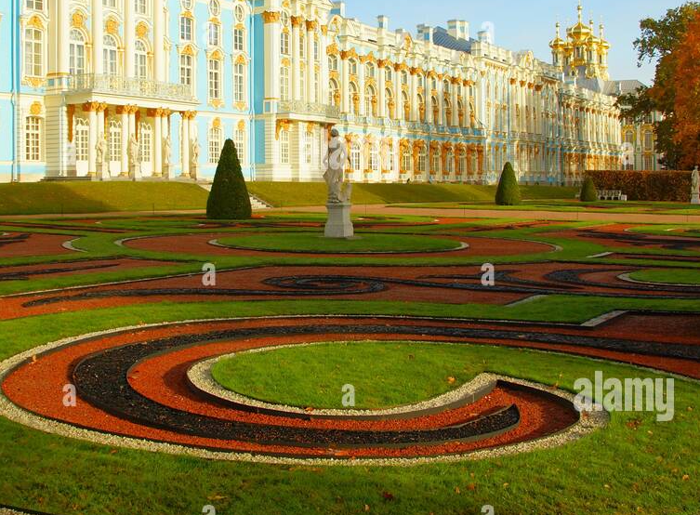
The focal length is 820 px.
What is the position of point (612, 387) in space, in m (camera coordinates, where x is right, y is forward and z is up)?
(2.27, 7.21, -1.12)

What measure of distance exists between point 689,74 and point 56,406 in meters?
50.4

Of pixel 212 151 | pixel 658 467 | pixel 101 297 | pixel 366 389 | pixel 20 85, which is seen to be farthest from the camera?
pixel 212 151

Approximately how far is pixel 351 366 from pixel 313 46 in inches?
2229

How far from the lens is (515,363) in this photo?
26.7 feet

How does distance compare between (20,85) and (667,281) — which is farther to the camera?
(20,85)

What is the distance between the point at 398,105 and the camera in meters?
75.4

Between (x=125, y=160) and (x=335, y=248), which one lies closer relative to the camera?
(x=335, y=248)

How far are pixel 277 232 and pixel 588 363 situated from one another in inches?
679

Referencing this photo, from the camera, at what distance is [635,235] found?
25.4 metres

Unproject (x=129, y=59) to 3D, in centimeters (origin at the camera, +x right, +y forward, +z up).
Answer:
(-1300, 4761, 1170)

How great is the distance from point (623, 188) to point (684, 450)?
198ft

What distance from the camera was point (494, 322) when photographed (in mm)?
10385

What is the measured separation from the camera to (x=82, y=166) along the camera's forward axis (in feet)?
145

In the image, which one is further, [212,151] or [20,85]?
[212,151]

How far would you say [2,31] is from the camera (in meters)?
42.1

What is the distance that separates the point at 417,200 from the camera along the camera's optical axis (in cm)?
5683

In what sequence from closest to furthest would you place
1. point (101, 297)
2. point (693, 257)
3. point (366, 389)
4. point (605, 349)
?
point (366, 389)
point (605, 349)
point (101, 297)
point (693, 257)

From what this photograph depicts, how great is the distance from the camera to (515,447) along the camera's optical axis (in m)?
5.72

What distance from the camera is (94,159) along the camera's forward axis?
144 feet

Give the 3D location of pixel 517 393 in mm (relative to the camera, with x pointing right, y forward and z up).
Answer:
(1460, 7267, -1181)

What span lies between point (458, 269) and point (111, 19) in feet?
122

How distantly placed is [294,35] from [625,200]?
26999mm
